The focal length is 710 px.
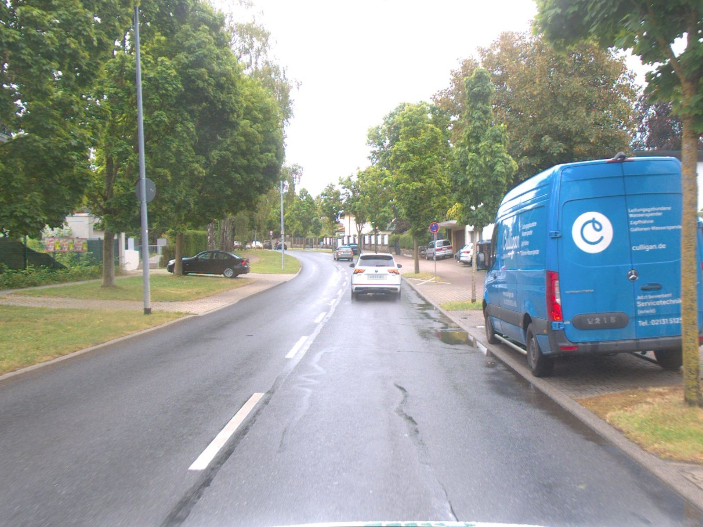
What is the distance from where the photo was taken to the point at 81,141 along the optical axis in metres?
15.4

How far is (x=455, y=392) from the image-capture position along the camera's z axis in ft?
27.6

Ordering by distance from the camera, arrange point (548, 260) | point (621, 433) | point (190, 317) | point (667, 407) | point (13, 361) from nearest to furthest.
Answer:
1. point (621, 433)
2. point (667, 407)
3. point (548, 260)
4. point (13, 361)
5. point (190, 317)

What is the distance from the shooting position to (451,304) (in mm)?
22158

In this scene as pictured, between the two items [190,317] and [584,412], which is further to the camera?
[190,317]

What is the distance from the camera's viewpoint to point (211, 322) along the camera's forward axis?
57.3ft

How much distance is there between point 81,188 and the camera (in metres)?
16.5

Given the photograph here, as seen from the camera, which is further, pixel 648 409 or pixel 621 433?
pixel 648 409

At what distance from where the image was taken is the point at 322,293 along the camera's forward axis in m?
29.6

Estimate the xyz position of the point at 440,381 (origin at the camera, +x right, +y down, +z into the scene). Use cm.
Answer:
(115, 145, 910)

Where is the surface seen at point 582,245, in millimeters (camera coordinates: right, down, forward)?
(2704, -196, 8186)

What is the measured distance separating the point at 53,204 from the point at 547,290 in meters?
12.0

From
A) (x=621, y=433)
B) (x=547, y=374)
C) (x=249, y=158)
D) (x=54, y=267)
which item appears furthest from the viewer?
(x=249, y=158)

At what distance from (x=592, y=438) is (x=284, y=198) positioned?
46.6m

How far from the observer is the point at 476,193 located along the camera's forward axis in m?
21.7

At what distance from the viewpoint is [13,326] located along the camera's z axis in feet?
49.3

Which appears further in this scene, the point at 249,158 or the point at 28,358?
the point at 249,158

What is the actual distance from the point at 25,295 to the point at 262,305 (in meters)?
7.65

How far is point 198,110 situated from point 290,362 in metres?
15.9

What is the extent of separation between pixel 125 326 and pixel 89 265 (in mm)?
20956

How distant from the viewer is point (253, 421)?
6826mm

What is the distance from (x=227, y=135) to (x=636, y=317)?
66.8ft

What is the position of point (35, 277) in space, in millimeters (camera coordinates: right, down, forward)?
(-12373, 521, 28394)
